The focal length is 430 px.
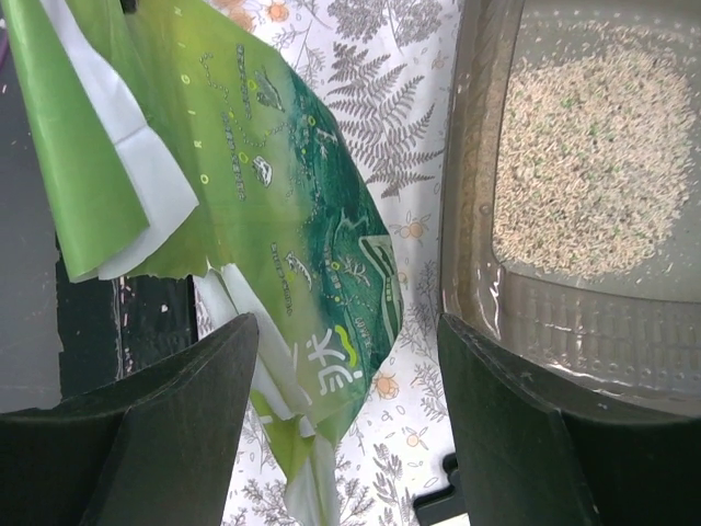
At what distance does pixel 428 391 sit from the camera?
0.350 m

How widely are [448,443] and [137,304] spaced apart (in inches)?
11.35

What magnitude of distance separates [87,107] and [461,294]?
229mm

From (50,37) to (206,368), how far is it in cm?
8.2

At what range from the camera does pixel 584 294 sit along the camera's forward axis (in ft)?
0.920

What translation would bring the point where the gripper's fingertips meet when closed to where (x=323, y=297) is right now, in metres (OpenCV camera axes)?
(-0.013, -0.003, 0.082)

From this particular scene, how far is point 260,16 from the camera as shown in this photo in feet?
1.331

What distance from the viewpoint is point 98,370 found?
0.366m

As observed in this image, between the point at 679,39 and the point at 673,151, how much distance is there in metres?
0.107

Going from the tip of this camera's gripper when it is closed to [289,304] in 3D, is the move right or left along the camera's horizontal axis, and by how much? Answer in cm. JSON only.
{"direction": "left", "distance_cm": 2.8}

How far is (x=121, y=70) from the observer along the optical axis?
0.348ft

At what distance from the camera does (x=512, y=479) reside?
8.2cm

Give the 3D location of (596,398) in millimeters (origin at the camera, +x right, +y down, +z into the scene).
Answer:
(46, 24, 79)

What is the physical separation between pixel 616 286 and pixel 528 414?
1.089 ft

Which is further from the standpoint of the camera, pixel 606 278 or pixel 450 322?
pixel 606 278

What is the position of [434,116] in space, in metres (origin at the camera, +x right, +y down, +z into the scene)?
(0.074, -0.135, 0.383)

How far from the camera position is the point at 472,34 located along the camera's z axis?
0.312m

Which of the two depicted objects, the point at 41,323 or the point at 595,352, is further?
the point at 41,323

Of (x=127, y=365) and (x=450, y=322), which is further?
(x=127, y=365)

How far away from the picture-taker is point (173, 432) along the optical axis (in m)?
0.080

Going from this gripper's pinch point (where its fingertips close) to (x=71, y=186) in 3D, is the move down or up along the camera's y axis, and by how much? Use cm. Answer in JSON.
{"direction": "up", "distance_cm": 3.8}

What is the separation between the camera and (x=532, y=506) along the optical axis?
73mm

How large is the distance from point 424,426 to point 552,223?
7.69 inches

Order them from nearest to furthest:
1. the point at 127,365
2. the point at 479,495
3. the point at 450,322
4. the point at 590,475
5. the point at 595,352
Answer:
the point at 590,475, the point at 479,495, the point at 450,322, the point at 595,352, the point at 127,365

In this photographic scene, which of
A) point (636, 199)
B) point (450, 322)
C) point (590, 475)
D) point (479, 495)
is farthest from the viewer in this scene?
point (636, 199)

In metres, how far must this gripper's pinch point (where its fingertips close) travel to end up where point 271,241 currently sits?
0.070

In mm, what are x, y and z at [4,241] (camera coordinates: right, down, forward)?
(-316, -24, 388)
